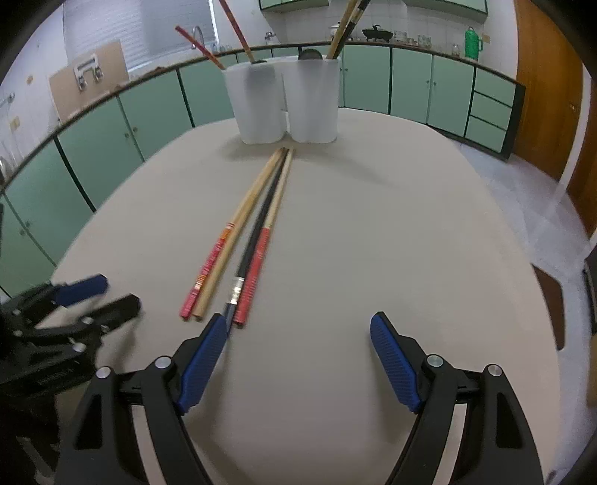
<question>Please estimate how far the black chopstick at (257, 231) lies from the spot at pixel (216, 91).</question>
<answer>About 166.6 cm.</answer>
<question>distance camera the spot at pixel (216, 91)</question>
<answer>Looks like 125.4 cm.</answer>
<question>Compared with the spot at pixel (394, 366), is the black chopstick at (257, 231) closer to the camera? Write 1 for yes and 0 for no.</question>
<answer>0</answer>
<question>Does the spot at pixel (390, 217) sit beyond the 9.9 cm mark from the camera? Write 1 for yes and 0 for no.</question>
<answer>1</answer>
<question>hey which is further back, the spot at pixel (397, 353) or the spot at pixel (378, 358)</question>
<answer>It's the spot at pixel (378, 358).</answer>
